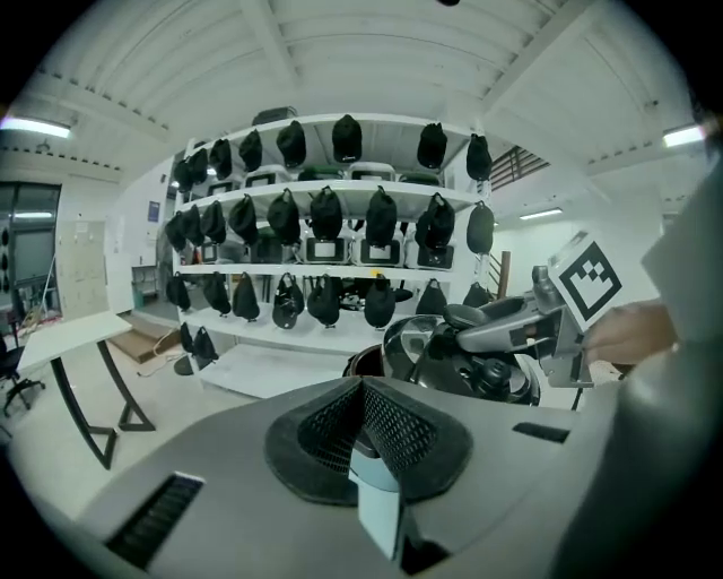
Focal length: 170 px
the lid at x=420, y=336 or the spot at x=423, y=377 in front ... the spot at x=423, y=377
relative depth the spot at x=294, y=364 wrt the spot at x=272, y=388 ... 0.286 meters
distance the lid at x=420, y=336 to the spot at x=272, y=388 ... 1.233 meters
